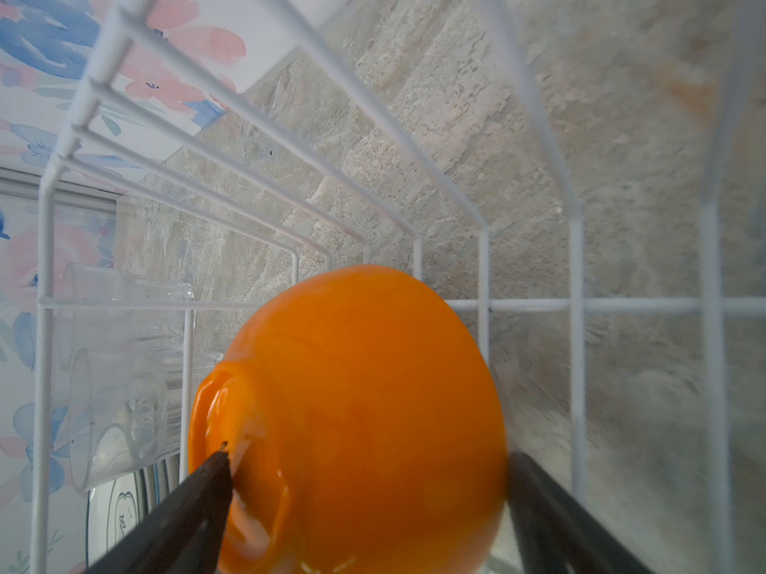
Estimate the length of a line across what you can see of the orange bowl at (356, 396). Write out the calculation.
Physical size ≈ 8.8 cm
Opposite edges: (192, 419), (502, 419)
Apparent size = 502 − 192 = 310 px
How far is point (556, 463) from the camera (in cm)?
10.9
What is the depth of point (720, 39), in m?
0.089
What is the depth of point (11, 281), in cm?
50.2
